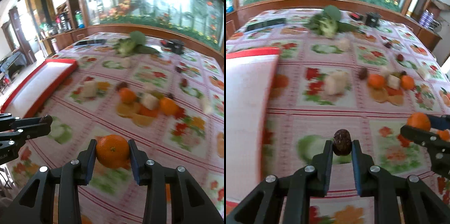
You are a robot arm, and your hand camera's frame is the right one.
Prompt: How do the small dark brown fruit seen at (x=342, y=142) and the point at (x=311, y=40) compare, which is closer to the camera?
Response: the small dark brown fruit seen at (x=342, y=142)

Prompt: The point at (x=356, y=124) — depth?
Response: 0.206 m

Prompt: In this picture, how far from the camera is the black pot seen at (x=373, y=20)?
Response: 0.425 m

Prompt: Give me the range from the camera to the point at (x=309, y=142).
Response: 0.178 m

